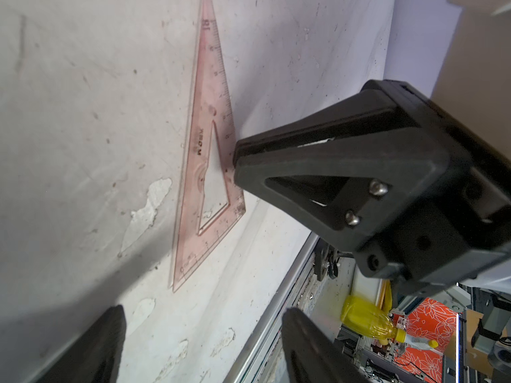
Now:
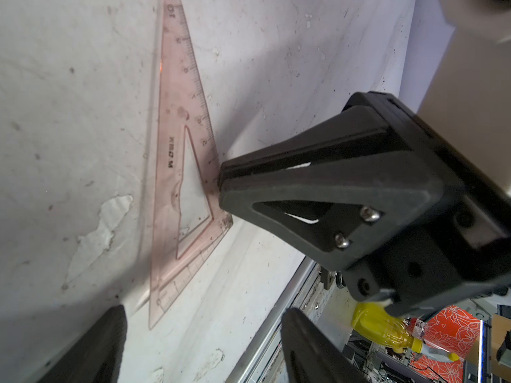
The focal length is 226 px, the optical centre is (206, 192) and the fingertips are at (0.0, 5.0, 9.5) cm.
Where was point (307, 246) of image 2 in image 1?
[318, 224]
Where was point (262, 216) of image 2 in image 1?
[274, 192]
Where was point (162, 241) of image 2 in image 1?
[189, 219]
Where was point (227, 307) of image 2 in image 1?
[238, 288]
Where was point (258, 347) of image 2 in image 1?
[261, 332]
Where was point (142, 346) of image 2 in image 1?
[171, 316]
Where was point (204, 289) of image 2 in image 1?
[221, 269]
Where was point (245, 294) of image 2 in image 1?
[253, 278]
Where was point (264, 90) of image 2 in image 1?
[272, 93]
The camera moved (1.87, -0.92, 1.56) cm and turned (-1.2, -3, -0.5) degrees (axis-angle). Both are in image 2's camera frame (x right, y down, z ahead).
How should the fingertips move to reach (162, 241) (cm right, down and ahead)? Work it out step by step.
Match in image 1: (189, 219)
Lens distortion: small
Corrected for the turn = (189, 219) rotated by (1.2, 3, 0.5) degrees = (201, 214)
Shift in x = 201 - 162 = 39 px
Pixels from centre = 201 - 206 = -5 px
Depth = (focal length * move right - pixels from centre * move ahead) / shift = (226 * 1.87 - (-5) * 1.56) / 39 = (422.62 - (-7.8)) / 39 = 430.42 / 39 = 11.0 cm
Right of the camera = (x - centre x) * depth / focal length = (162 - 206) * 11.0 / 226 = -2.1 cm
Down from the camera = (y - centre y) * depth / focal length = (241 - 192) * 11.0 / 226 = 2.4 cm
From the fingertips = (right, down, depth) - fingertips = (-2.1, 2.4, 11.0) - (0.0, 5.0, 9.5) = (-2.1, -2.6, 1.5) cm
Would the fingertips close on that exact spot? no
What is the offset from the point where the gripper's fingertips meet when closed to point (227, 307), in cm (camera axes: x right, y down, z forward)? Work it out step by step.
Match in image 1: (238, 288)
Lens distortion: small
Corrected for the turn = (238, 288) rotated by (1.2, 3, 0.5) degrees = (249, 284)
Shift in y = 284 - 307 = -23 px
Pixels from centre = 284 - 192 = 92 px
Depth = (focal length * move down - pixels from centre * move ahead) / shift = (226 * (-0.92) - 92 * 1.56) / (-23) = (-207.92 - 143.52) / (-23) = -351.44 / (-23) = 15.3 cm
Right of the camera ≈ 1.4 cm
Down from the camera ≈ 7.3 cm
From the fingertips = (right, down, depth) - fingertips = (1.4, 7.3, 15.3) - (0.0, 5.0, 9.5) = (1.4, 2.3, 5.8) cm
Would the fingertips close on that exact spot? no
